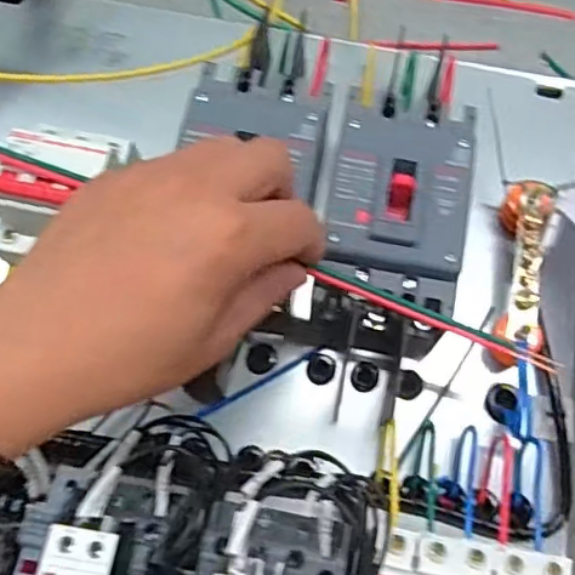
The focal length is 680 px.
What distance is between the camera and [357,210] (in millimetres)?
349

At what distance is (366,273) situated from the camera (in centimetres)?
35.1

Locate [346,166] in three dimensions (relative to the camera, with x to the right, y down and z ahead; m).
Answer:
(0.032, -0.065, 0.357)

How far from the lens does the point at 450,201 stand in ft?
1.14

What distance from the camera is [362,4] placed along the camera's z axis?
1.611 ft

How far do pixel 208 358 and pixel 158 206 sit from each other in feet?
0.22

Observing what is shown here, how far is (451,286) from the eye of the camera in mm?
345

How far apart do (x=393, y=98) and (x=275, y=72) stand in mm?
71

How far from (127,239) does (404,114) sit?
0.642 feet

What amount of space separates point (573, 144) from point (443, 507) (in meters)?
0.24

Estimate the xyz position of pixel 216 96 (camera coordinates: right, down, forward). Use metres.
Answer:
(-0.038, -0.107, 0.378)

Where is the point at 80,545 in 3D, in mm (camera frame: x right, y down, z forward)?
(-72, 91, 254)

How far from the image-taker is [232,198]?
0.27 metres

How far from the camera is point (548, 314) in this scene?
15.67 inches

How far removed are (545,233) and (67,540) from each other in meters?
0.28

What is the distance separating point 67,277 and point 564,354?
282 millimetres

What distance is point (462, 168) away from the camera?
1.171 ft

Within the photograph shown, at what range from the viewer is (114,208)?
26.4 centimetres
